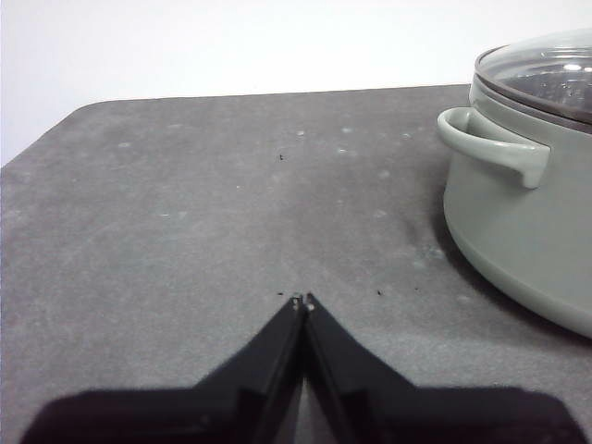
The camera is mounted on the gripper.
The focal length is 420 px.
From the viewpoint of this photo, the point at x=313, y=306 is 119 mm away.
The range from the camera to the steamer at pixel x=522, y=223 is 246 mm.
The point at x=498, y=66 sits 325 mm from the camera.
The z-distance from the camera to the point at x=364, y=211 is 407 mm.
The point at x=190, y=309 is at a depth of 299 mm.
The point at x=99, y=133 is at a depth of 611 mm.
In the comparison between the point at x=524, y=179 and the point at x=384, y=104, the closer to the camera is the point at x=524, y=179.
